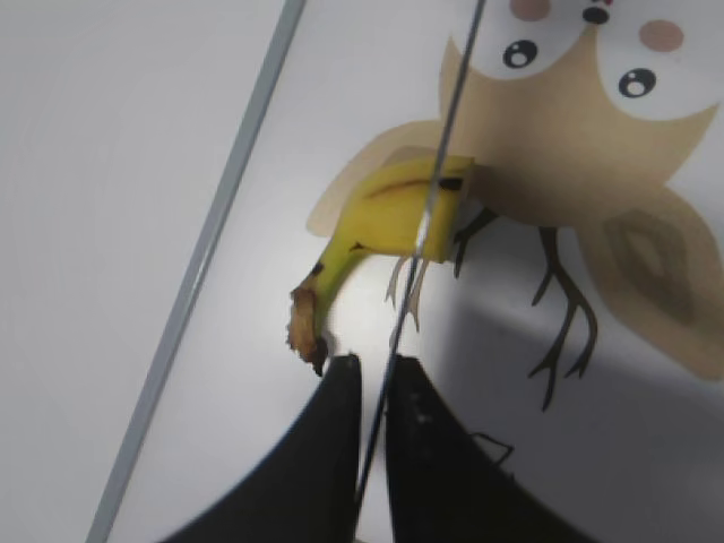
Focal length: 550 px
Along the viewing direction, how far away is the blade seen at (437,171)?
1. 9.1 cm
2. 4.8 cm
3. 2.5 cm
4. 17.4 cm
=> 4. 17.4 cm
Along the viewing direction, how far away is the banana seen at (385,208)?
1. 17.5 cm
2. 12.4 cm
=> 1. 17.5 cm
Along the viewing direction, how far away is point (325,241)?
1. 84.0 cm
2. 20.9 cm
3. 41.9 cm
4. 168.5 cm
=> 2. 20.9 cm
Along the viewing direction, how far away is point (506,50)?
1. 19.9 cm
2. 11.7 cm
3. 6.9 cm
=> 1. 19.9 cm
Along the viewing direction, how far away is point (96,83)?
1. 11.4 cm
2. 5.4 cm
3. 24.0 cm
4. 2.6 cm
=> 3. 24.0 cm
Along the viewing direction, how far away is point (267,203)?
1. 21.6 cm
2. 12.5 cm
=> 1. 21.6 cm
